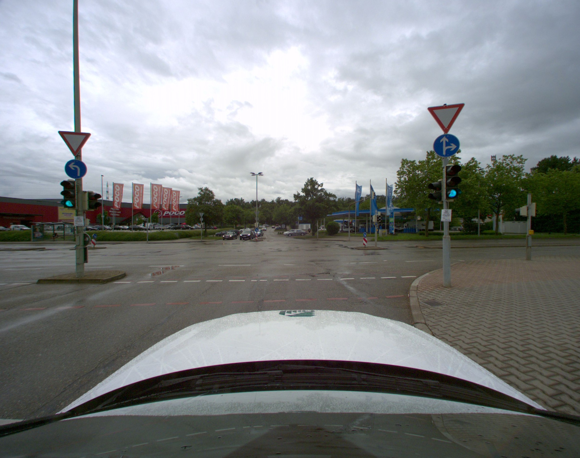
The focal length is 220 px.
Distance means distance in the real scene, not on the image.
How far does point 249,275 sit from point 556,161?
235ft

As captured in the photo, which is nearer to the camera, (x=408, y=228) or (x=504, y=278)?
(x=504, y=278)

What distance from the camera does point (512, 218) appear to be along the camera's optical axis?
54328 mm

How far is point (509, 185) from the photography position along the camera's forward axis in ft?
96.0

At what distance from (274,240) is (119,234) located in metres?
23.7

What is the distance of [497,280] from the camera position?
5944 millimetres

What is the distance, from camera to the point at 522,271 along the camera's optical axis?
23.1ft

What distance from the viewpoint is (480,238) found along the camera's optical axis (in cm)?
3172

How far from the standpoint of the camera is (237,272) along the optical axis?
8.34 meters

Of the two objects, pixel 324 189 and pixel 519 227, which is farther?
pixel 519 227

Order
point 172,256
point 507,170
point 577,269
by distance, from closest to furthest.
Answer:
point 577,269
point 172,256
point 507,170

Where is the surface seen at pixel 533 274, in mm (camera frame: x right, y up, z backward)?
(7244, -1389, -6558)

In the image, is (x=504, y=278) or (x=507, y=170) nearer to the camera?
(x=504, y=278)

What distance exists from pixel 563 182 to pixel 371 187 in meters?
30.0

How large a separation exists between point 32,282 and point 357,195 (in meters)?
40.4

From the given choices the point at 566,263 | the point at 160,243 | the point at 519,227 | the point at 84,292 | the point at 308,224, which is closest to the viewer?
the point at 84,292

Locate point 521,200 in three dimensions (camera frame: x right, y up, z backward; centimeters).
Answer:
(3509, 413, -3347)

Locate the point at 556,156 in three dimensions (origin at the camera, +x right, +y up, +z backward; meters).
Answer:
(56.21, 15.13, -46.43)

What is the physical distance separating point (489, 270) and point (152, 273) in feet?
39.1

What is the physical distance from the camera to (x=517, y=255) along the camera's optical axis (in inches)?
480

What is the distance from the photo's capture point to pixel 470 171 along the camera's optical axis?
1104 inches

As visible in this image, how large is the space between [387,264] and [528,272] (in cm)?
433

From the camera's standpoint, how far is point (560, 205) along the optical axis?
3449 centimetres
